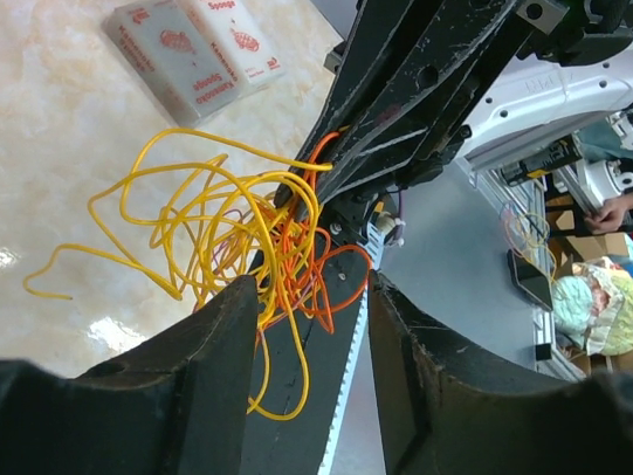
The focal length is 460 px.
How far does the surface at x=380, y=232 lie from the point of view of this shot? I'd say 567 mm.
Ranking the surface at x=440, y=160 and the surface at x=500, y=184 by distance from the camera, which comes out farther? The surface at x=500, y=184 sits farther back.
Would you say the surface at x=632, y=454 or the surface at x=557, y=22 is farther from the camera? It's the surface at x=557, y=22.
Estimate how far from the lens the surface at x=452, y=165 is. Around 782 mm.
